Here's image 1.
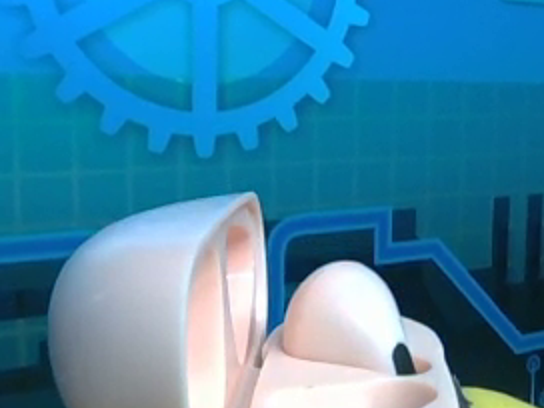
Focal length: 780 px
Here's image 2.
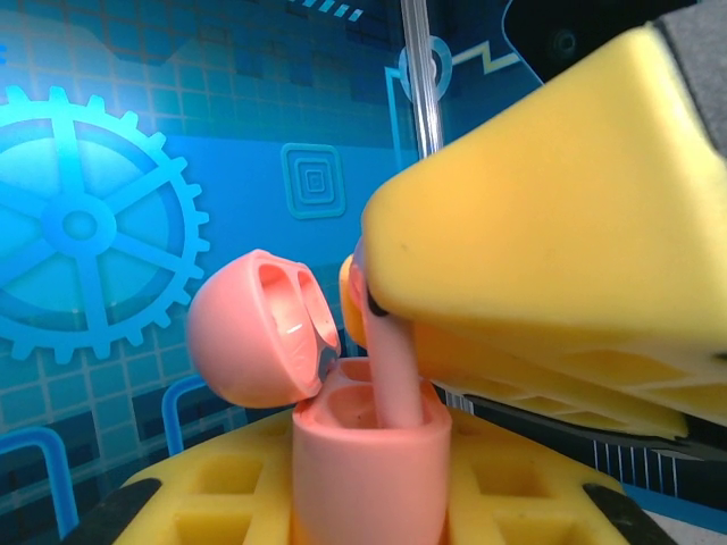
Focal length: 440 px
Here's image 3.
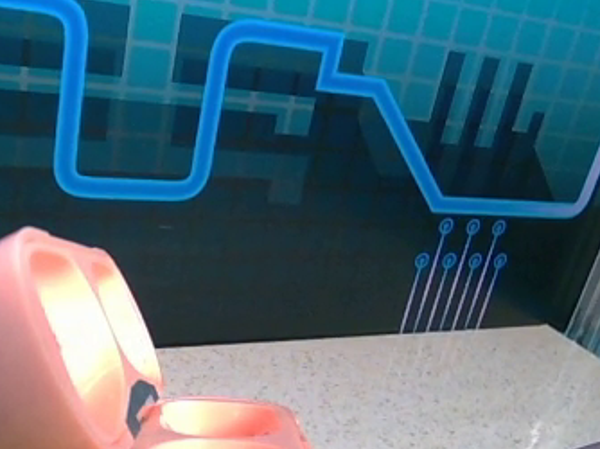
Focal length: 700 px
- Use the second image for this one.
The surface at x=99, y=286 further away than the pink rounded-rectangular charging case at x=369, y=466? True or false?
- true
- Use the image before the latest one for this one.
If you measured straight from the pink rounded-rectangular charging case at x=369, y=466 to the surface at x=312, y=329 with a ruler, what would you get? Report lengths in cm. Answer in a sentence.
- Taking depth into account, the pink rounded-rectangular charging case at x=369, y=466 and the surface at x=312, y=329 are 4.0 cm apart.
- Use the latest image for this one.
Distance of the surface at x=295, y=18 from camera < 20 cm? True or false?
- false
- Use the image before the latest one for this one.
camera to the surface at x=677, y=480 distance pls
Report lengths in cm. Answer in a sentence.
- In camera coordinates, the surface at x=677, y=480 has a depth of 65.0 cm.
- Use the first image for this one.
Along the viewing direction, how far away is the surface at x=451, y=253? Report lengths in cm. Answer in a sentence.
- The surface at x=451, y=253 sits 70.1 cm from the camera.
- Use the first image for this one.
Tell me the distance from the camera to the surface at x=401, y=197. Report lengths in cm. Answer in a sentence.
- By my estimate, the surface at x=401, y=197 is 66.8 cm from the camera.
